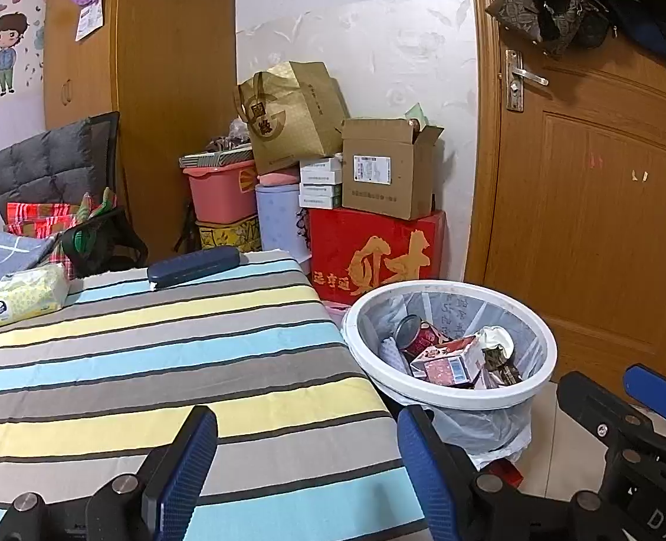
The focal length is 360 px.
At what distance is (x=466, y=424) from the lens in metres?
0.282

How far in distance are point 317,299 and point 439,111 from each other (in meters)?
0.800

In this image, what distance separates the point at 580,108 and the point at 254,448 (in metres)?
1.028

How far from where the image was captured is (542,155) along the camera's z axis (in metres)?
0.821

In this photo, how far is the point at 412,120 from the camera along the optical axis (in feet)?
2.768

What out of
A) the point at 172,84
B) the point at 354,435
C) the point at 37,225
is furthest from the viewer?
the point at 172,84

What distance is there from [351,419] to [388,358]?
0.560 feet

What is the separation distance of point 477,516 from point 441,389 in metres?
0.223

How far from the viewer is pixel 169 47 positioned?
965 mm

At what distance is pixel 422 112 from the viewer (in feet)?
3.035

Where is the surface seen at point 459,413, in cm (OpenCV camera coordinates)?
(11.0, 11.9, 27.8)

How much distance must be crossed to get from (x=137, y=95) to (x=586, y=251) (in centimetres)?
139.7

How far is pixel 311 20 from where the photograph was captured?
1.035 m

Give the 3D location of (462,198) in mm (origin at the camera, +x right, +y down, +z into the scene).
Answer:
(383, -220, 1017)

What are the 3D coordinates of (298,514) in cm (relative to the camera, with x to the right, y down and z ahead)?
(-1.8, 14.1, 17.6)

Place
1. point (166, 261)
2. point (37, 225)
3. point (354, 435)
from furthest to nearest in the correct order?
point (37, 225)
point (166, 261)
point (354, 435)

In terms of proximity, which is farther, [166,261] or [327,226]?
[327,226]

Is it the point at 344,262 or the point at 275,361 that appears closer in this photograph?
the point at 275,361

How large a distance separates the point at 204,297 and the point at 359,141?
26.67 inches

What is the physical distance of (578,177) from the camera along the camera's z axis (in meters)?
0.784

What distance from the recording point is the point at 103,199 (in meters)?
0.773

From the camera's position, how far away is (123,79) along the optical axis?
0.863 m

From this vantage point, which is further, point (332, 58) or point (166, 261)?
point (332, 58)
